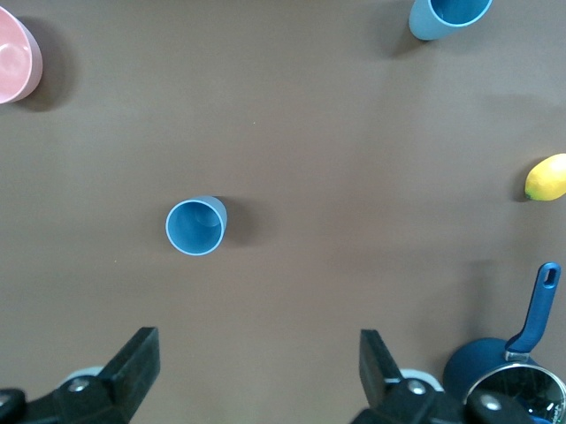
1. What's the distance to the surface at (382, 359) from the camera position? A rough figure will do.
About 0.12 meters.
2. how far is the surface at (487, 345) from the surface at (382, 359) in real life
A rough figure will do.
Around 0.58 meters.
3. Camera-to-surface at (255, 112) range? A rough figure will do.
Around 0.53 meters.
